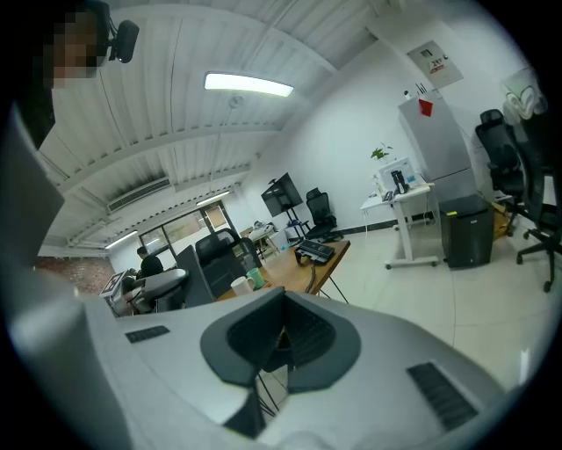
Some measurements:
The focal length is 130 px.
**Assess if the surface at (389, 260) is at a larger distance from the camera than the surface at (320, 187). Return JSON.**
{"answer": false}

**Find the real distance, not the image one, between the surface at (205, 222) and the surface at (320, 187). Give it in feet. Return JSON.**
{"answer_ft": 12.5}

**Of the surface at (203, 218) and the surface at (392, 298), which sits deeper in the scene? Return JSON.**
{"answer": "surface at (203, 218)"}

**How far from the camera would you say the surface at (329, 199) is, in feet? Return JSON.**
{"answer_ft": 7.9}

**Between the surface at (358, 283) and the surface at (205, 222), which is further from where the shot was taken? Return JSON.**
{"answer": "surface at (205, 222)"}

